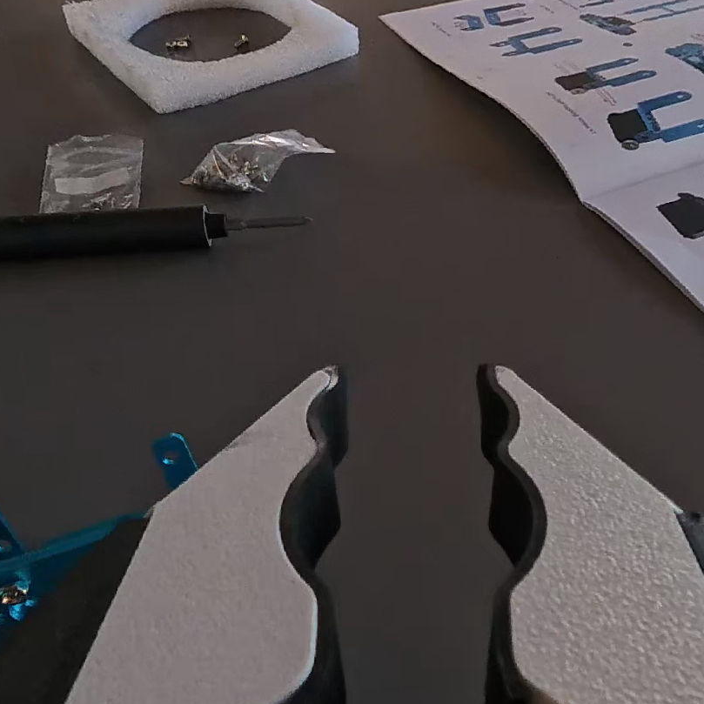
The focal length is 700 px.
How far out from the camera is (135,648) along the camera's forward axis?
0.07 m

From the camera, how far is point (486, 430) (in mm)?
127

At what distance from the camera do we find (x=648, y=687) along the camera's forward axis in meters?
0.07

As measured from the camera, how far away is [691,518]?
8.8 cm

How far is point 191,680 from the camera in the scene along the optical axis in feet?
0.23

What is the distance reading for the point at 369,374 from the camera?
237 millimetres

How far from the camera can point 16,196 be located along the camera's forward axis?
0.32 metres
